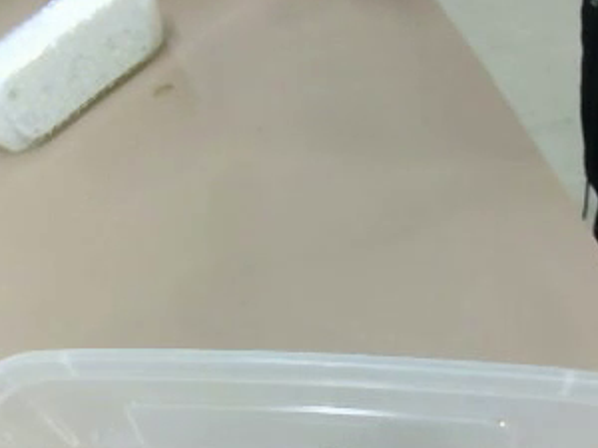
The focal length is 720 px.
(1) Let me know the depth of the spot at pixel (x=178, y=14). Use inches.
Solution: 25.0 inches.
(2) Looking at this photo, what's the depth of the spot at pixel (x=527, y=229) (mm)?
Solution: 446 millimeters.
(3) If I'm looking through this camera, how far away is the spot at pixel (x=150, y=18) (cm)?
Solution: 57.6 centimeters.
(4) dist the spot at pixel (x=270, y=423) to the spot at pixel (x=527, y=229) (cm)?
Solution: 21.4 centimeters.
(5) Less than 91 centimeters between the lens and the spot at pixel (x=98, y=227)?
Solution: Yes.
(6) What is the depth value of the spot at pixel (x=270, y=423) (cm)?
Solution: 33.8 centimeters.
